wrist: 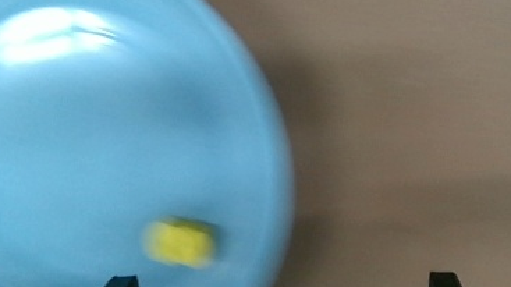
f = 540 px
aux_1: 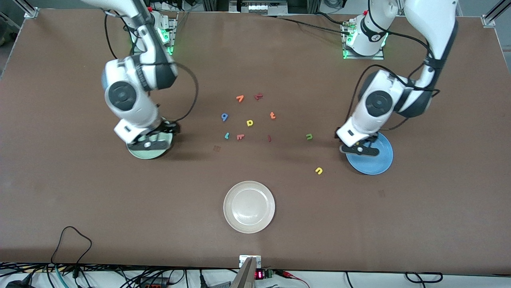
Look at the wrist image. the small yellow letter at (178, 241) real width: 0.8 inches
